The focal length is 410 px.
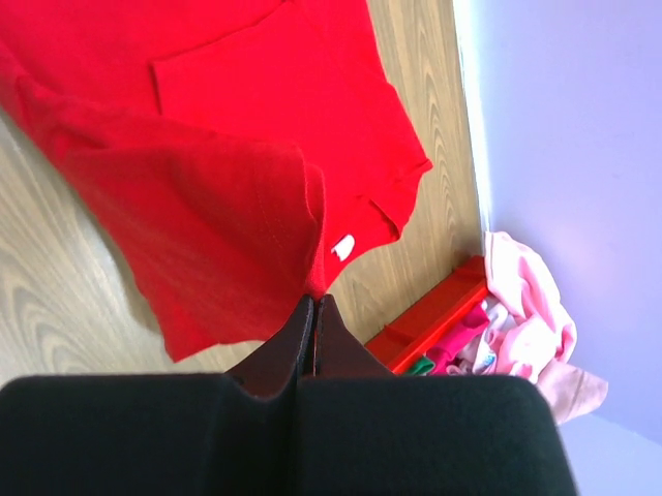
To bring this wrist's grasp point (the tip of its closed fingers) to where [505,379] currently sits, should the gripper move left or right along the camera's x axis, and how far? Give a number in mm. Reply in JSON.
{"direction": "right", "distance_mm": 20}

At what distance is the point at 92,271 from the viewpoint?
0.984 feet

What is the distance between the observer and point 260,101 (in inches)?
13.70

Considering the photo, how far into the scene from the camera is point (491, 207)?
23.77 inches

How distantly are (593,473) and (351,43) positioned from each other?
621 mm

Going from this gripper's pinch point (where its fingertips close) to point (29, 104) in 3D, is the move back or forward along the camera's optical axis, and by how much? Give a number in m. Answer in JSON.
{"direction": "forward", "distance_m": 0.099}

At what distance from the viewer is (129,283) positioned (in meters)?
0.317

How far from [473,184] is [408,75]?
0.192 meters

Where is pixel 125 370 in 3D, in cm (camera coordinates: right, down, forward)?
(-16.9, 9.8, 32.7)

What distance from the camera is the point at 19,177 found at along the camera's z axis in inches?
10.37

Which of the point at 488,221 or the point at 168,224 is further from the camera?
the point at 488,221

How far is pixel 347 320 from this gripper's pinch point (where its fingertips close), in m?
0.327

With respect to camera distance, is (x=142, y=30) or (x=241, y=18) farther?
(x=241, y=18)

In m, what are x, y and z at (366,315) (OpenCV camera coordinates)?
(0.039, 0.079, 0.488)

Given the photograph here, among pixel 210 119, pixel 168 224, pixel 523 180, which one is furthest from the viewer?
pixel 523 180

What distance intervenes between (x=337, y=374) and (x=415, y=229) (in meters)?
0.451

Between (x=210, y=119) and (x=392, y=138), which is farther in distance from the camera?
(x=392, y=138)

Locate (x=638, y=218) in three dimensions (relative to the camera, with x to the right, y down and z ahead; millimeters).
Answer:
(348, -36, 458)

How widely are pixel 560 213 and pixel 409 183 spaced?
220 mm

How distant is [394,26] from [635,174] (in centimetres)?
30.9

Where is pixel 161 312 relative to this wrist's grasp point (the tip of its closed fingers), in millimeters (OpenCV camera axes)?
(-128, 29, 166)

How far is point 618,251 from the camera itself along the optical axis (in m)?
0.492

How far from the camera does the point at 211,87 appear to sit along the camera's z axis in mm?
320

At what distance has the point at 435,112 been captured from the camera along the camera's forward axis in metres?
0.498

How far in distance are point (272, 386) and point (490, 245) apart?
488 millimetres

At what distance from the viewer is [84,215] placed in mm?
290

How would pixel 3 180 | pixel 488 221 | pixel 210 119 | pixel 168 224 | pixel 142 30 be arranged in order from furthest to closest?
pixel 488 221
pixel 210 119
pixel 142 30
pixel 3 180
pixel 168 224
